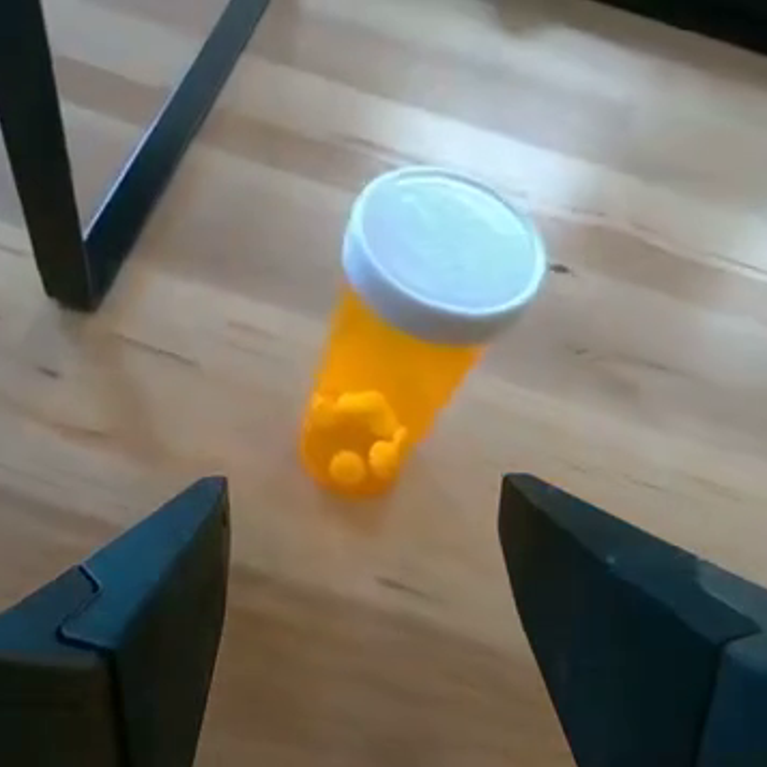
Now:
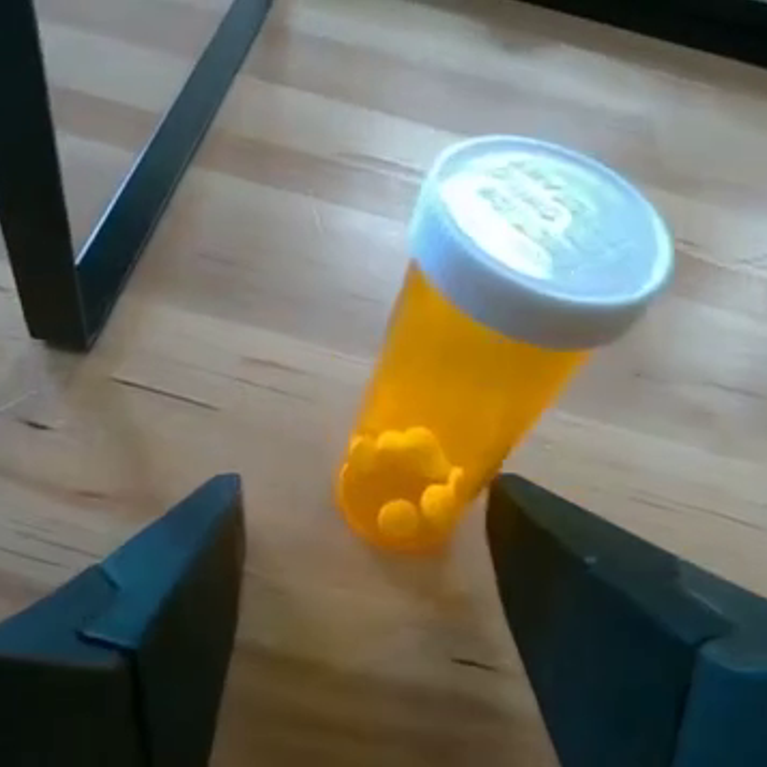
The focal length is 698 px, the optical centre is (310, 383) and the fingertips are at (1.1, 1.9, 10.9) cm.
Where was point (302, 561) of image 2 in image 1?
[267, 498]
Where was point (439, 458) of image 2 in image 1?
[388, 418]
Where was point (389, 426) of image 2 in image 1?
[347, 389]
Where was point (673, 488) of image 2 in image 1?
[591, 452]
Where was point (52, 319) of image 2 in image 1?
[63, 284]
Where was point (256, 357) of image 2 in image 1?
[240, 322]
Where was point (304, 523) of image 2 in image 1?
[269, 465]
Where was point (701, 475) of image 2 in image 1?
[618, 442]
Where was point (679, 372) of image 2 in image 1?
[614, 350]
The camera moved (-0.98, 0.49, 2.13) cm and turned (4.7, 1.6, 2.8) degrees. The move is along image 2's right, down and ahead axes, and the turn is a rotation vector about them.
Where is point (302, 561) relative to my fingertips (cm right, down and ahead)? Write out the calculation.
In image 1: (267, 498)
Lens distortion: small
With the camera's turn undone = (267, 498) rotated by (-4.7, -1.6, -2.8) degrees = (254, 561)
Parallax in x = 254 − 302 = -48 px
Pixels from centre = 254 − 310 = -56 px
Depth = (focal length × move right − pixels from centre × move ahead) / parallax = (698 × (-0.98) − (-56) × 2.13) / (-48) = (-684.04 − (-119.28)) / (-48) = -564.76 / (-48) = 11.8 cm
Right of the camera = (x − centre x) × depth / focal length = (302 − 310) × 11.8 / 698 = -0.1 cm
Down from the camera = (y − centre y) × depth / focal length = (561 − 383) × 11.8 / 698 = 3.0 cm
From the fingertips = (right, down, depth) − fingertips = (-0.1, 3.0, 11.8) − (1.1, 1.9, 10.9) = (-1.2, 1.1, 0.9) cm
Between the fingers? maybe
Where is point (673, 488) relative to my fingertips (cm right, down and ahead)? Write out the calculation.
In image 1: (591, 452)
Lens distortion: small
With the camera's turn undone = (591, 452) rotated by (-4.7, -1.6, -2.8) degrees = (576, 496)
Parallax in x = 576 − 673 = -97 px
Pixels from centre = 576 − 310 = 266 px
Depth = (focal length × move right − pixels from centre × move ahead) / parallax = (698 × (-0.98) − 266 × 2.13) / (-97) = (-684.04 − 566.58) / (-97) = -1250.62 / (-97) = 12.9 cm
Right of the camera = (x − centre x) × depth / focal length = (673 − 310) × 12.9 / 698 = 6.7 cm
Down from the camera = (y − centre y) × depth / focal length = (488 − 383) × 12.9 / 698 = 1.9 cm
From the fingertips = (right, down, depth) − fingertips = (6.7, 1.9, 12.9) − (1.1, 1.9, 10.9) = (5.6, 0.0, 2.0) cm
Between the fingers? no
